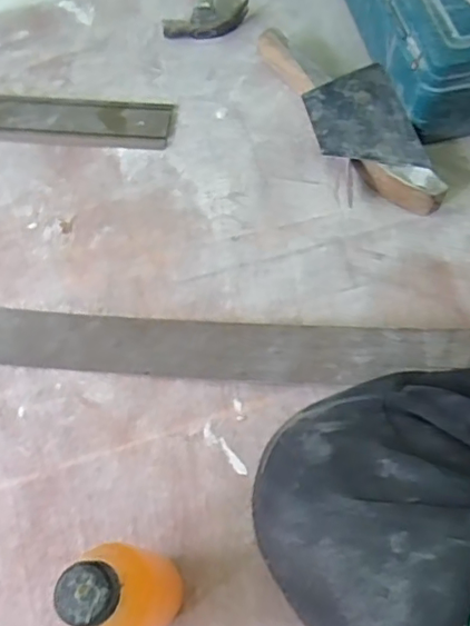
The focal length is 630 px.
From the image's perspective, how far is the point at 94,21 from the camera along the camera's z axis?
29.18 inches

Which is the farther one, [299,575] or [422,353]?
[422,353]

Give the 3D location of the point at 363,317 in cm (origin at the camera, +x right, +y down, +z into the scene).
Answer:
(11.7, 0.3, 56.8)

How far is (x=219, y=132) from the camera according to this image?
2.168 feet

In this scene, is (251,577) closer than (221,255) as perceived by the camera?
Yes

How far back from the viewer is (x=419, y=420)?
416 mm

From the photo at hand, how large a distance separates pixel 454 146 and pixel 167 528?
0.462 metres

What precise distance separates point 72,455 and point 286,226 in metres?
0.287

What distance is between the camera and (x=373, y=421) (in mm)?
418

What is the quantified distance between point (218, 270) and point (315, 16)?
0.365m

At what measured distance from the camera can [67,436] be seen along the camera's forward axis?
0.546 meters

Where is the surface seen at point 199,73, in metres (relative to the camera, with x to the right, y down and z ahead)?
(-0.040, -0.272, 0.693)

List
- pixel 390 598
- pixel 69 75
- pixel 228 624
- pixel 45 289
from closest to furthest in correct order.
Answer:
1. pixel 390 598
2. pixel 228 624
3. pixel 45 289
4. pixel 69 75

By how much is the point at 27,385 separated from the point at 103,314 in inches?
3.54

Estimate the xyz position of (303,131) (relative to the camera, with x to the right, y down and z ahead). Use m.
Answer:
(0.074, -0.195, 0.657)

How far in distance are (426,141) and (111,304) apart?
14.09 inches

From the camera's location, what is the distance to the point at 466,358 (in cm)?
52.6

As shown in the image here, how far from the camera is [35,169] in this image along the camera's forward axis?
0.659 m

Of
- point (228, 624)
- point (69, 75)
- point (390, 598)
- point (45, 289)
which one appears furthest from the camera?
point (69, 75)

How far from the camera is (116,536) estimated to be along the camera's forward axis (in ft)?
1.690

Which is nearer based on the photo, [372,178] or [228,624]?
[228,624]

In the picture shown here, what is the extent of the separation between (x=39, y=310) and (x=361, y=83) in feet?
1.293

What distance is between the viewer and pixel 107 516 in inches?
20.49
